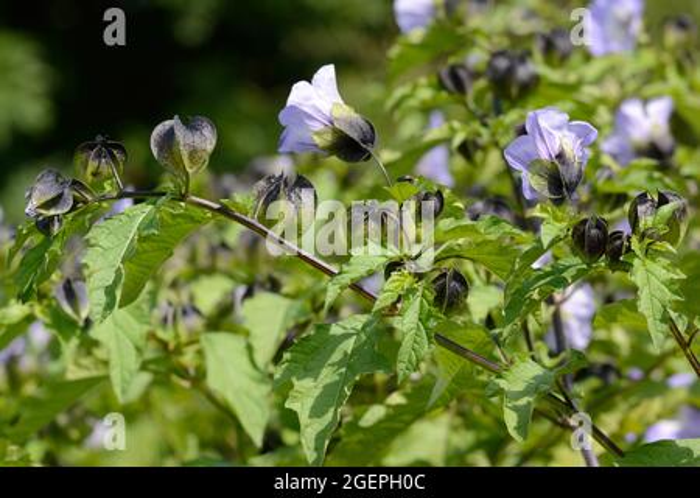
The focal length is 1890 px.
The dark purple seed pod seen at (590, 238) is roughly 1.3 centimeters across.
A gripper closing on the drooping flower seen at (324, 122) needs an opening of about 2.7 centimeters.
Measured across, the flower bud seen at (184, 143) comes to 2.5 centimeters.
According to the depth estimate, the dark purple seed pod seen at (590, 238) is 71.2 centimeters from the camera.
